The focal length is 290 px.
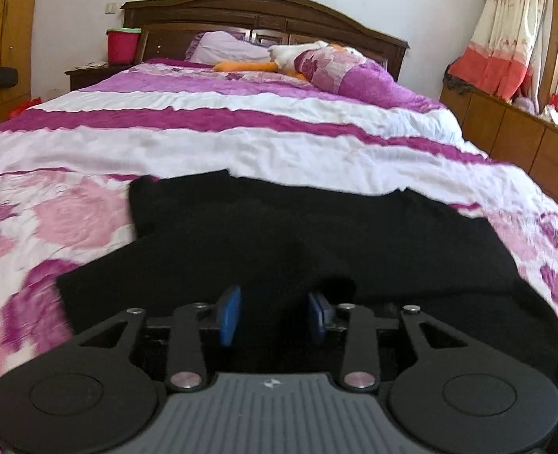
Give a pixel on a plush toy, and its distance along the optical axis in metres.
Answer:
(285,56), 1.363 metres

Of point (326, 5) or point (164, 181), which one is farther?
point (326, 5)

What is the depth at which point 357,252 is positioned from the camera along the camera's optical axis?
251mm

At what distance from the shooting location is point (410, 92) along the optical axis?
3.249 feet

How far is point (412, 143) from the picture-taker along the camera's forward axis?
631 millimetres

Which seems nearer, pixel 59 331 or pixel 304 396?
pixel 304 396

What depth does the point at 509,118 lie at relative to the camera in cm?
142.0

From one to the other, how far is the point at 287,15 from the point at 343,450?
2.24 metres

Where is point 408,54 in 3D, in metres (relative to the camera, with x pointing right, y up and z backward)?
(1.062, 1.396, -1.924)

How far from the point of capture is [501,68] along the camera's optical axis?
1.49 metres

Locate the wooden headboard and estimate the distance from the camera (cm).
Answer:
(258, 12), 164.4 cm

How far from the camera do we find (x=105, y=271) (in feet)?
0.50

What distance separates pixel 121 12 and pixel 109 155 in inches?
81.38

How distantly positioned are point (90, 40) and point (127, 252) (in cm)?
239.4

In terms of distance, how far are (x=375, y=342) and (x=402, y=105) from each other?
3.563 ft

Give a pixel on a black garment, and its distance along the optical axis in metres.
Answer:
(274,236), 0.199 metres

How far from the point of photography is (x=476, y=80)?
1720mm

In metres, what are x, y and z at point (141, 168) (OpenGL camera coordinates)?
(-0.171, 0.073, -0.334)

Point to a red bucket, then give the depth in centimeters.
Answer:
[121, 43], 146.0 centimeters

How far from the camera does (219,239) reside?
0.633 ft

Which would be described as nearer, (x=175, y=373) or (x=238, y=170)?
(x=175, y=373)
